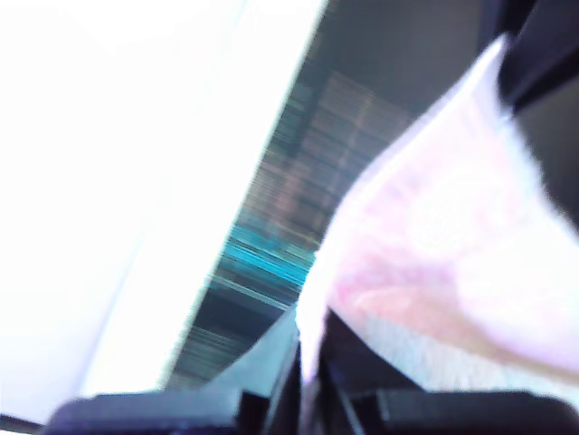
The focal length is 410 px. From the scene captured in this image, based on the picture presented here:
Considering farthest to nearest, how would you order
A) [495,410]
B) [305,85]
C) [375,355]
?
[305,85], [375,355], [495,410]

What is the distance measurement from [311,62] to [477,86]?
14.8 cm

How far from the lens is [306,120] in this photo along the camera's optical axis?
0.26 meters

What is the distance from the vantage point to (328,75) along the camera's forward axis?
0.864ft

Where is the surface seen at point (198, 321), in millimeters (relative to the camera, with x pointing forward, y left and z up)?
(268, 63, -64)

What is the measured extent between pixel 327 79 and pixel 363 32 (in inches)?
1.48

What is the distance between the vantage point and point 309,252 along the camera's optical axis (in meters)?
0.27

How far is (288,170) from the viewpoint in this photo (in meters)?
0.26

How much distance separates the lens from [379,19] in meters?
0.26

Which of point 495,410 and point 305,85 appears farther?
point 305,85

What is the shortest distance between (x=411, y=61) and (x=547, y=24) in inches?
7.41

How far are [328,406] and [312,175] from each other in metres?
0.18

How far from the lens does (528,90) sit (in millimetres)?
123

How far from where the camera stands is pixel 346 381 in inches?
3.27

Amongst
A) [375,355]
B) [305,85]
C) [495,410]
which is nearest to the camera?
[495,410]

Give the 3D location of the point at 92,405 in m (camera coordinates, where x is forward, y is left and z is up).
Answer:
(0.057, 0.028, -0.025)

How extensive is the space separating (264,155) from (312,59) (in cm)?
6.8

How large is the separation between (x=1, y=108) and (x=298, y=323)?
1.020ft

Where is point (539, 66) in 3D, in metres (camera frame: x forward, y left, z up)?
(0.103, -0.061, 0.039)

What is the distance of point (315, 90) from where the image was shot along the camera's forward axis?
0.26 metres

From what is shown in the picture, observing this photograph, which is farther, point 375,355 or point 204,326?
point 204,326

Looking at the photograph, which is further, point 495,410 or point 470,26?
point 470,26

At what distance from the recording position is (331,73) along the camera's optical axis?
0.26 metres
